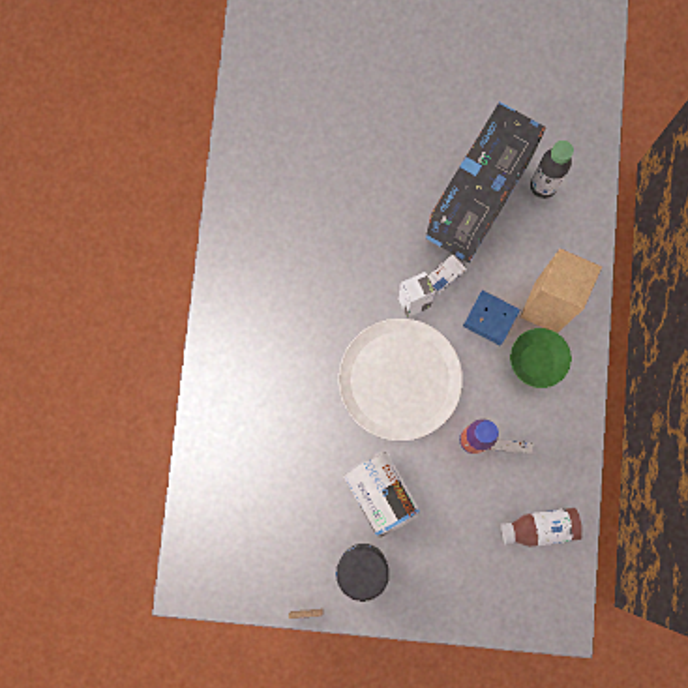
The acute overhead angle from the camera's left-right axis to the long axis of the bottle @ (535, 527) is 8 degrees.
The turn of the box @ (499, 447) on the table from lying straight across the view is 5 degrees.
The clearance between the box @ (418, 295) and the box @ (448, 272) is 1 cm.
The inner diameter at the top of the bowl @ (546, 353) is 9 cm.
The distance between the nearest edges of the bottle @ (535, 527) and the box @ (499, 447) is 9 cm.
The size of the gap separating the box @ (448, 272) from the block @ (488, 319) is 4 cm.
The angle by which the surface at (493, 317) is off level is 1 degree.
